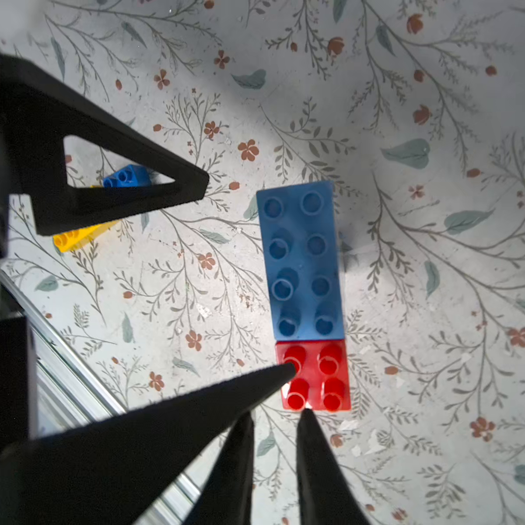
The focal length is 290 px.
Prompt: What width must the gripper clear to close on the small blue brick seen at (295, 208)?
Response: 3.1 cm

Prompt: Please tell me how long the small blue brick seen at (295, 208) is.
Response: 6.3 cm

